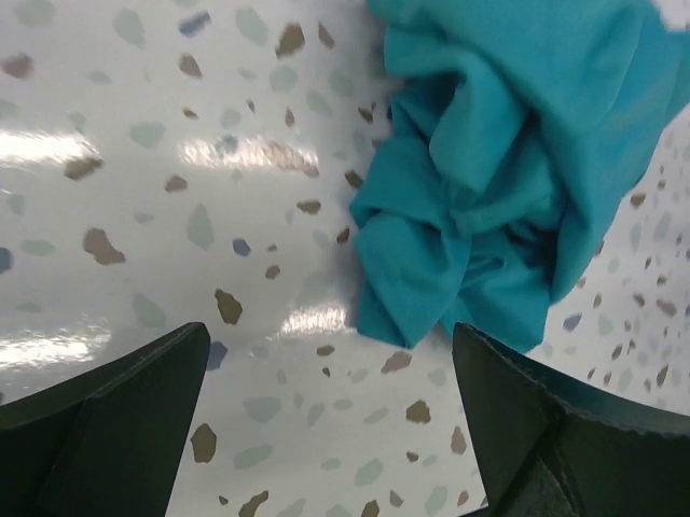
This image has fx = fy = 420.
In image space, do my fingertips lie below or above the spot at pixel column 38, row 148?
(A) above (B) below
B
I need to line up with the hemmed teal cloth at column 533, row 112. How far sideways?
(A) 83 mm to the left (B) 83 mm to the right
B
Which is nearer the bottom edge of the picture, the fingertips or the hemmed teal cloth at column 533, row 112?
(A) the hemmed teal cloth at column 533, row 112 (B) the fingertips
B
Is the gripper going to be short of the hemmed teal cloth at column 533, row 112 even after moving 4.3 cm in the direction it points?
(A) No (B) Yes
B
